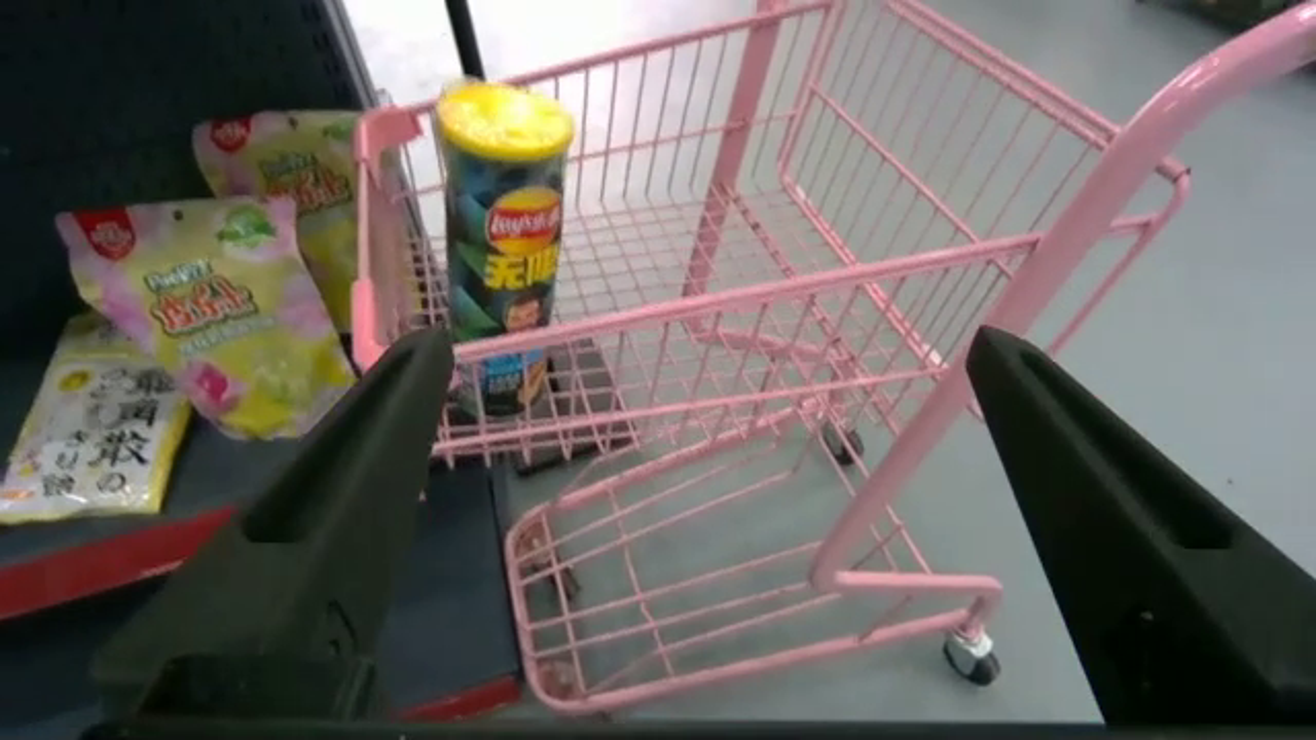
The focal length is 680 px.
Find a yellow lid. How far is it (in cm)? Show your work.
Location: (504, 122)
Edge pixels: (436, 109), (573, 136)
Size in the image = √((573 − 436)² + (136 − 109)²) = 140 px
Real size ≈ 7.0 cm
Distance from the camera = focal length × real size ÷ size in the image = 680 × 7.0 ÷ 140 = 34.0 cm
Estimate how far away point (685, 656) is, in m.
0.96
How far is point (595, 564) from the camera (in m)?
1.04
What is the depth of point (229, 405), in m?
0.57
